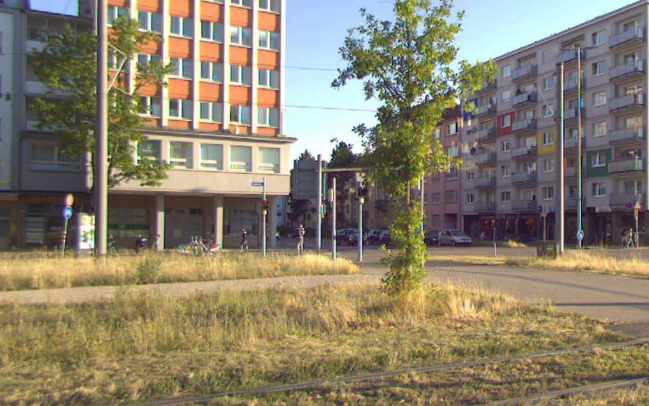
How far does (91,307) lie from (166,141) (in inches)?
1404

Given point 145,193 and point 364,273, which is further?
point 145,193

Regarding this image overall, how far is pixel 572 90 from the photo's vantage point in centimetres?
5973

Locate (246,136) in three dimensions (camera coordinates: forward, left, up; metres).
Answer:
(47.88, 5.54, 4.71)

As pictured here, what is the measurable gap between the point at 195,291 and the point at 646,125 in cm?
4977

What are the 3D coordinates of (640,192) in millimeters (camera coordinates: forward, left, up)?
(51252, -27600, 926)

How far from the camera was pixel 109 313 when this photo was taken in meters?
10.3

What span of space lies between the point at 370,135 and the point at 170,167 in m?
37.9

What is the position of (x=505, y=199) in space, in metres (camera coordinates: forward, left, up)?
(69.76, -20.76, 0.42)

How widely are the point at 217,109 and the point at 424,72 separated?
128 feet

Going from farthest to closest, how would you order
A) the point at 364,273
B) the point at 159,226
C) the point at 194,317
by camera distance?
the point at 159,226, the point at 364,273, the point at 194,317

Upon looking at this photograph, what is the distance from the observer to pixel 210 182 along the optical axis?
46905 mm

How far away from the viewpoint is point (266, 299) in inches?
447

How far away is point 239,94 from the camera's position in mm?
48244

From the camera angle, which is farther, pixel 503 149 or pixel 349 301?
pixel 503 149

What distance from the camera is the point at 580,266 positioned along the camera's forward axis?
17461mm

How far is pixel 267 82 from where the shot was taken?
49.2 m

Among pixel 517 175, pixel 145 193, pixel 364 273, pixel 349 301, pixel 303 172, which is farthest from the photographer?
pixel 517 175

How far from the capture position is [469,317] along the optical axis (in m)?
9.32

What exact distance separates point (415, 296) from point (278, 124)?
40275 mm

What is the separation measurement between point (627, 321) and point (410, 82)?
4.91 meters

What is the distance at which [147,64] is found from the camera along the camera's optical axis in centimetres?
3955

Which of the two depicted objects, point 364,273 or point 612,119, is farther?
point 612,119
